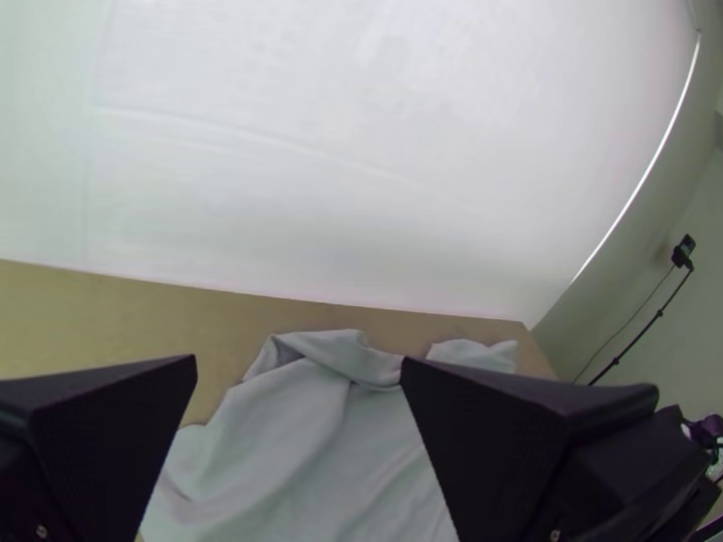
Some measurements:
Relative to the camera, the spot at (x=6, y=291) sits at a depth of 25.8 cm.
When the spot at (x=517, y=238) and the spot at (x=320, y=366) are compared by camera distance, the farther is the spot at (x=517, y=238).
The distance from the camera to the spot at (x=306, y=231) comes out to 48.4 cm.
The spot at (x=517, y=238) lies at a distance from the spot at (x=306, y=231) of about 46.7 cm.
